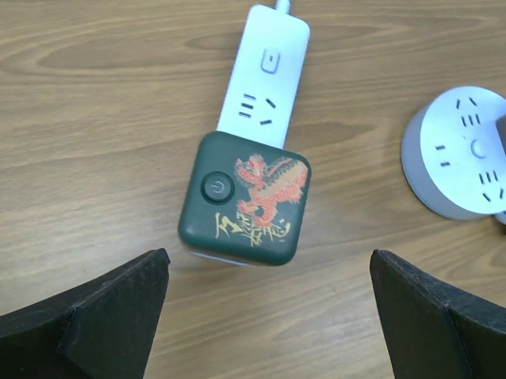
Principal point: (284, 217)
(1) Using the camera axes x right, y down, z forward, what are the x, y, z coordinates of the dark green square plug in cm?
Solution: (-1.7, -1.5, 17.4)
